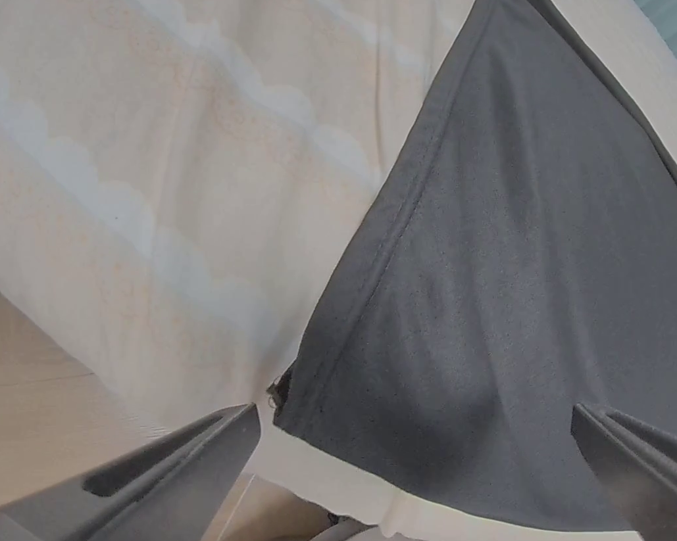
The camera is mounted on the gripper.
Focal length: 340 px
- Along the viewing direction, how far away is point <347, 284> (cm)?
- Looks like 12.4 centimeters.
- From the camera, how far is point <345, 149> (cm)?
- 14.0 centimeters or so.
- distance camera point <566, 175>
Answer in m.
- That's 0.183 meters.
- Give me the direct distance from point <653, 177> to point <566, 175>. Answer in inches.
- roughly 7.9 inches
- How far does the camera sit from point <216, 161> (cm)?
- Close to 12.0 centimeters.
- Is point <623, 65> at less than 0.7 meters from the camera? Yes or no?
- yes
